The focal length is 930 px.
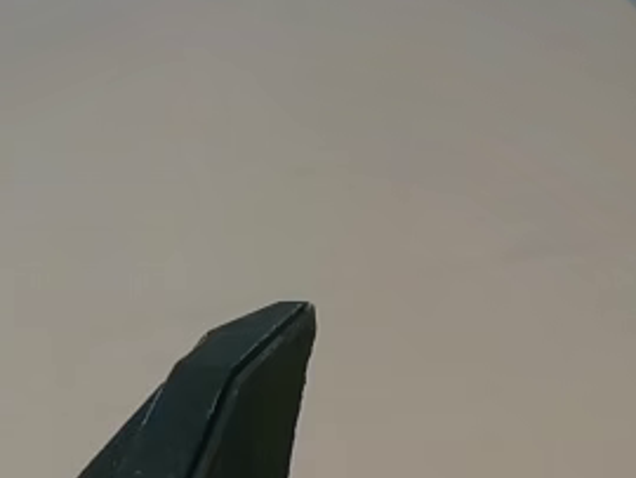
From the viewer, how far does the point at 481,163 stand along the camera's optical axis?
537 millimetres

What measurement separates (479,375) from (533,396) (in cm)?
2.6

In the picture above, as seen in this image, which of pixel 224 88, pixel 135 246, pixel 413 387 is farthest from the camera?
pixel 224 88

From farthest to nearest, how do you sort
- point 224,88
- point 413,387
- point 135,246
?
point 224,88
point 135,246
point 413,387

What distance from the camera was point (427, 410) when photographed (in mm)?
384

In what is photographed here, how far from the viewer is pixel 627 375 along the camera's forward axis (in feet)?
1.27

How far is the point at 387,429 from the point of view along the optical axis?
0.38 metres

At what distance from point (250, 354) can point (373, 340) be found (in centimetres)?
31.9

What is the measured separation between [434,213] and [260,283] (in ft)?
0.34

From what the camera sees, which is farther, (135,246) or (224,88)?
(224,88)

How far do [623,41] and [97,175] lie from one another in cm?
37.9

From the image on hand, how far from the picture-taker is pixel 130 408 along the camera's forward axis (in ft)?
1.33

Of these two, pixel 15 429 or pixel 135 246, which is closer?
pixel 15 429

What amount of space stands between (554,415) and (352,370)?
0.09 metres

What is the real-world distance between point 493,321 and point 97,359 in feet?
0.59

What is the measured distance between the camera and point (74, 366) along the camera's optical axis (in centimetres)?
43.2

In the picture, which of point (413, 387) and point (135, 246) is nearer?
point (413, 387)

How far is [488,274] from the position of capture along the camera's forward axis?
0.45 metres

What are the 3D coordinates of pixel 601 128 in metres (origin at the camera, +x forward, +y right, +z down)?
(0.558, 0.178, -0.069)

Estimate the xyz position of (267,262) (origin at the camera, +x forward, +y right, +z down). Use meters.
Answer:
(0.481, -0.023, 0.012)

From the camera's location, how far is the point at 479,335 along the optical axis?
1.369 feet

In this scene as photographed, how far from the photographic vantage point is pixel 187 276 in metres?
0.48

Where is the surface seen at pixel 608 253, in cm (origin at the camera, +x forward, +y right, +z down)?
(45.7, 14.9, 0.7)
